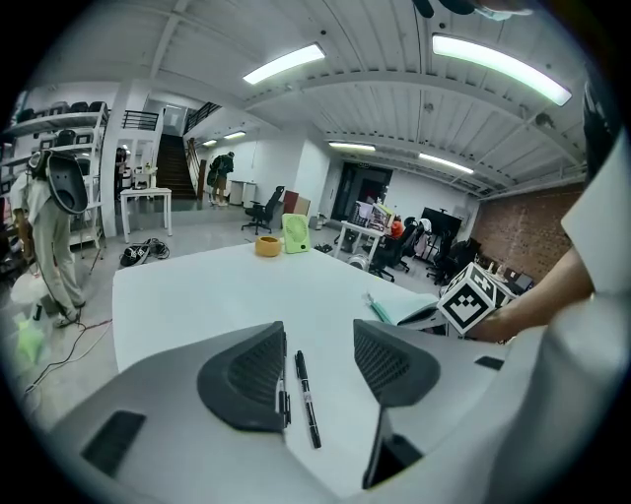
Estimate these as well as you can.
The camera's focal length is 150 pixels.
### Please tell me the depth of point [441, 226] as seen from the camera.
11.9 feet

### Order point [188, 340] and point [224, 300] by distance to the camera: which is closest?
Point [188, 340]

### Estimate how far from the lens point [384, 311] is.
1.1 feet

### the depth at point [358, 238]?
10.2 feet

### Identify the one closer to the camera: point [214, 222] or point [320, 171].
Point [214, 222]

